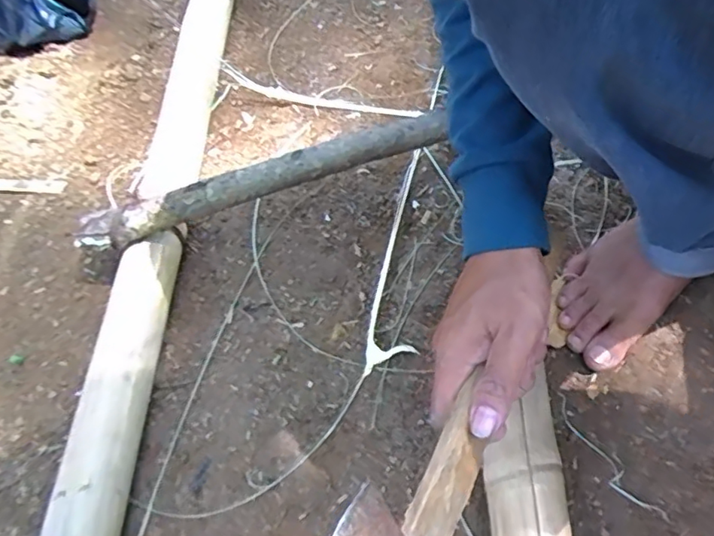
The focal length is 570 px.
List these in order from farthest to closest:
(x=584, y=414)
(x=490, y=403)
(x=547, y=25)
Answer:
(x=584, y=414) > (x=490, y=403) > (x=547, y=25)

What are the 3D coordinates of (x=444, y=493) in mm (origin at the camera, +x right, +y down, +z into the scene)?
(48, 119, 305)

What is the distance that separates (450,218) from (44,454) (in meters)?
0.405

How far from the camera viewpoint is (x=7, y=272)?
62.8 centimetres

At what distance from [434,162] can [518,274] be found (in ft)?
0.969

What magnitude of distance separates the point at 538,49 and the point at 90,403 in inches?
17.41

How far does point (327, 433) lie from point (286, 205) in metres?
0.239

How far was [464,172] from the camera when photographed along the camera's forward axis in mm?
363

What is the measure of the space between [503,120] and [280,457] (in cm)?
31.9

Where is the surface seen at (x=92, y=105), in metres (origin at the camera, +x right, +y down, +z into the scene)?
(-0.309, -0.198, 0.746)

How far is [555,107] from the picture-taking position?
22.8 centimetres

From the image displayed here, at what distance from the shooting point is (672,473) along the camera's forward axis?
403mm

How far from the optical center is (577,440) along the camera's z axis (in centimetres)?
43.4

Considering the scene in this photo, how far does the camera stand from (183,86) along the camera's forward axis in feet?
2.284

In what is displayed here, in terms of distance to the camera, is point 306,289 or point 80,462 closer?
point 80,462

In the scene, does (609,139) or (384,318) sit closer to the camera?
(609,139)

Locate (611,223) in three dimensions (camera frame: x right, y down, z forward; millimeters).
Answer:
(252, -43, 527)

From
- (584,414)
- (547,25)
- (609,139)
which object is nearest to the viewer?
(547,25)

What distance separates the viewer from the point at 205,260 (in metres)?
0.611

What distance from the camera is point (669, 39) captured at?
7.06 inches

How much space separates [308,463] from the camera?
1.560 feet

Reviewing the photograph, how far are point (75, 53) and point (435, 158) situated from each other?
1.629 ft
